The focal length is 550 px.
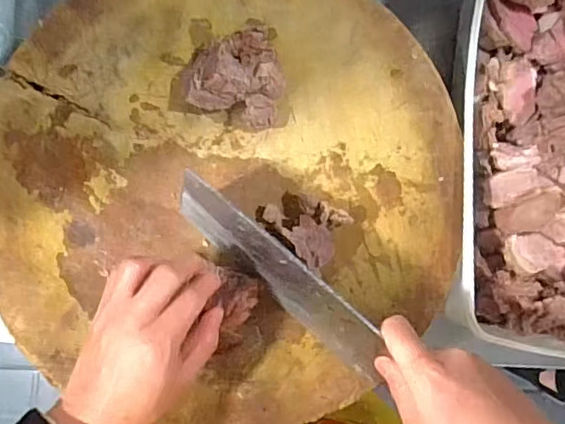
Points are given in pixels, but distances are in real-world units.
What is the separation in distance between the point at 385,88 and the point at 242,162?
141 mm

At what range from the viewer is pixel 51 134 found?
18.25 inches

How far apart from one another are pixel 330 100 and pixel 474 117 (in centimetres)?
13.0

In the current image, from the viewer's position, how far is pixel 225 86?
1.467 ft

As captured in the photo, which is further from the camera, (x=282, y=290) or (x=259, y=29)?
(x=259, y=29)

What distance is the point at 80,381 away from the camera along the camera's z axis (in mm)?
374

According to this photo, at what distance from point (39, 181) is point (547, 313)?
44.7 cm

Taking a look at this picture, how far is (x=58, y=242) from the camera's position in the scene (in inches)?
17.90

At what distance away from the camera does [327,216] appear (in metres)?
0.449

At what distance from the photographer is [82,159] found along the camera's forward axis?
46.3 centimetres

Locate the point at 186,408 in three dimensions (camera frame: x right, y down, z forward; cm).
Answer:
(-7.9, 16.1, 45.0)

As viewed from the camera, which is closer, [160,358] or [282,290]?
[160,358]

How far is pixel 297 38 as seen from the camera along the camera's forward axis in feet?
1.597

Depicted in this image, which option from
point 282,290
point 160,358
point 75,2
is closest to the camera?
point 160,358

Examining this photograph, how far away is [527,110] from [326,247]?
8.94 inches

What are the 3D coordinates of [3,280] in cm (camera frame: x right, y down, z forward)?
(-22.8, 5.6, 44.5)

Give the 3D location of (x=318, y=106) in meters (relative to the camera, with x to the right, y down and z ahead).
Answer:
(0.032, -0.093, 0.484)

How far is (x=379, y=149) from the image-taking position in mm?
481

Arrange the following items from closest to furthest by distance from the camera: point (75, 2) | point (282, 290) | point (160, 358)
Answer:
point (160, 358), point (282, 290), point (75, 2)

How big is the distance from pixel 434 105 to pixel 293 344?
24.0cm

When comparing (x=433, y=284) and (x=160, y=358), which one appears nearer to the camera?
(x=160, y=358)

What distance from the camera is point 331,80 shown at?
485 mm

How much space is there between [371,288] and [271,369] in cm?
10.8
